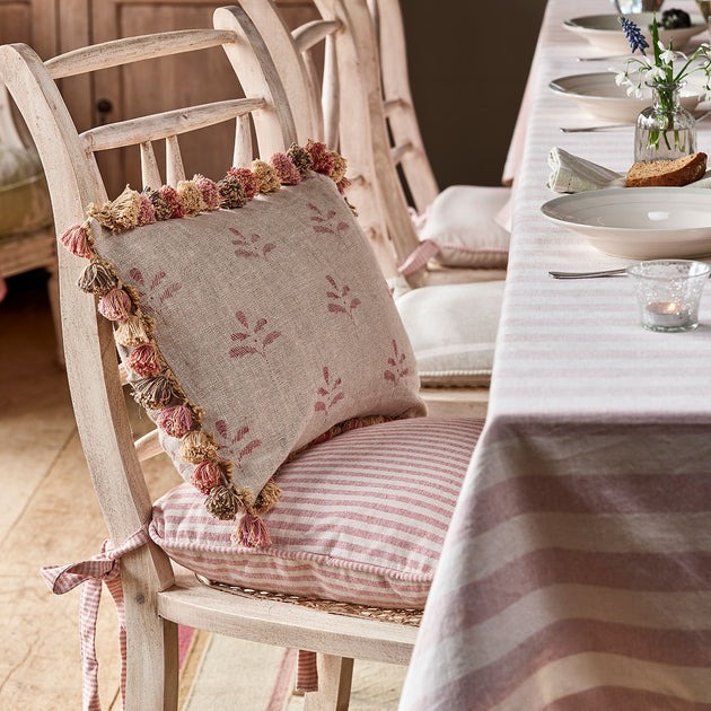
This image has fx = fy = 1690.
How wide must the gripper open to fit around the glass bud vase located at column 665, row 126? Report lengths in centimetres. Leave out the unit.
8.4
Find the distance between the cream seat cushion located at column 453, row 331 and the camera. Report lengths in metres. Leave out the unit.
2.750
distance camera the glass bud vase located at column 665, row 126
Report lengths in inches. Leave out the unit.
94.0
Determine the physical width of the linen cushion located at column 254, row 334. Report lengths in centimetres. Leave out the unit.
39.2
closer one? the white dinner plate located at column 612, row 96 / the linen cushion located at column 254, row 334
linen cushion
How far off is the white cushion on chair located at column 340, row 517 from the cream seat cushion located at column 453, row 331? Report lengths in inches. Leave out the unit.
29.1
